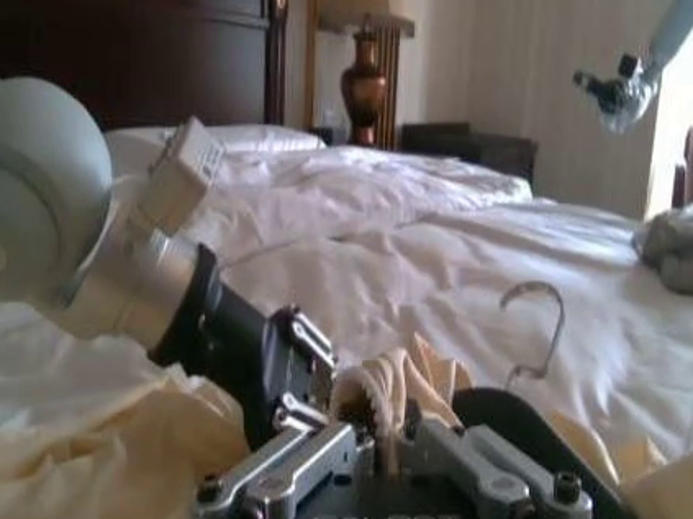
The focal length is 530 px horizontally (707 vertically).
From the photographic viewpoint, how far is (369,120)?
240.7cm

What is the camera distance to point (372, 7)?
7.278 ft

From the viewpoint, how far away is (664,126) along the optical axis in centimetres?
301.1

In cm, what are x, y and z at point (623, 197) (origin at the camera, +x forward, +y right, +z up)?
(303.8, 158.2, 26.8)

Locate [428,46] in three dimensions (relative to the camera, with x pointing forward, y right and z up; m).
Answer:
(3.173, 0.490, 0.960)

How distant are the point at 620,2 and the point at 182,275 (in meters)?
3.320

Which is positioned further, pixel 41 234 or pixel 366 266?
pixel 366 266

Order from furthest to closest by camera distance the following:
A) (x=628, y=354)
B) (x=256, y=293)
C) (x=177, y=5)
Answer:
1. (x=177, y=5)
2. (x=256, y=293)
3. (x=628, y=354)

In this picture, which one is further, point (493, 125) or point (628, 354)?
point (493, 125)

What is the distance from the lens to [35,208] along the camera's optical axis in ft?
0.991

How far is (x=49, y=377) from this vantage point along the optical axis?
555 mm

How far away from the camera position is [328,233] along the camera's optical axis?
100.8 centimetres

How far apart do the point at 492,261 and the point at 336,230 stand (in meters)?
0.292

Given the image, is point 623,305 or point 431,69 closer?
point 623,305

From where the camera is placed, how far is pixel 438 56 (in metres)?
3.271

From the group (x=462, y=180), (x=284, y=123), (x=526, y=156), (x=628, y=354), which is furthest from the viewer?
(x=526, y=156)

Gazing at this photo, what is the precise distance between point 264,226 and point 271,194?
9.9 cm

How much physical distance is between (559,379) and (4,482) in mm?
506

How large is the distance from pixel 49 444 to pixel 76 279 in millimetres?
138

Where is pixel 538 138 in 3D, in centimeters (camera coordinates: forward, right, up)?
(332.8, 120.0, 57.1)

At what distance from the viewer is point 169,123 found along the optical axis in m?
1.889

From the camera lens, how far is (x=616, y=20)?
3022mm

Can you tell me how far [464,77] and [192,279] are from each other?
3.443 metres
